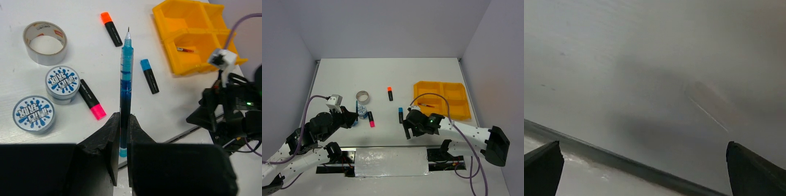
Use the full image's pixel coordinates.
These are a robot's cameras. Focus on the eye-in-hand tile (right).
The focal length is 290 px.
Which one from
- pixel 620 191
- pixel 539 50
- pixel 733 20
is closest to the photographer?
pixel 733 20

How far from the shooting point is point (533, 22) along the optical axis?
17.9 cm

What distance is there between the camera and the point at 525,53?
18.9cm

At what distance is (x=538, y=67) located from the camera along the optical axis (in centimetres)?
19.1

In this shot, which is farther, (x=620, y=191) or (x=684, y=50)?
(x=620, y=191)

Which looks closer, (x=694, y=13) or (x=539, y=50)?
(x=694, y=13)

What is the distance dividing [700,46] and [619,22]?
5.0cm

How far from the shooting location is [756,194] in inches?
4.06

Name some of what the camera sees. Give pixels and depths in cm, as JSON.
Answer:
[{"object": "table", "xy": [707, 26], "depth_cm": 16.6}]

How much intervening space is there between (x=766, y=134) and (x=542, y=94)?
155 millimetres

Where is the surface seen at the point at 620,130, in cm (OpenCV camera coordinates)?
(-2.5, 2.3, 20.4)

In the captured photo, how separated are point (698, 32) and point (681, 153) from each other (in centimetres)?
8.6

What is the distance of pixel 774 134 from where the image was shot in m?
0.19

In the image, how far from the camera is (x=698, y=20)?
0.17m

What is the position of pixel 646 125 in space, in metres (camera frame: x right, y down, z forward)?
(-0.006, 0.019, 0.199)

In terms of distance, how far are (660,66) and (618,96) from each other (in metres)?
0.04

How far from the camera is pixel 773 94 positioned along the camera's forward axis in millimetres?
177

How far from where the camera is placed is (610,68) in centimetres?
18.5
